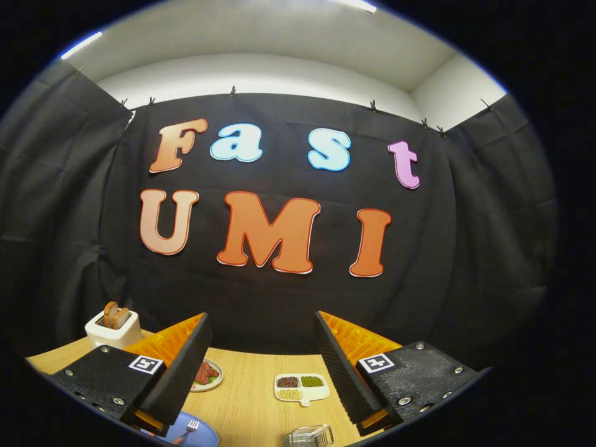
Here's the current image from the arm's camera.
Given pixel 116,174 and the white toaster, return the one closer to the camera. Use a full sentence. Don't guess: give 'n/a' if it isn't shown.
In the depth comparison of pixel 116,174 and the white toaster, the closer one is the white toaster.
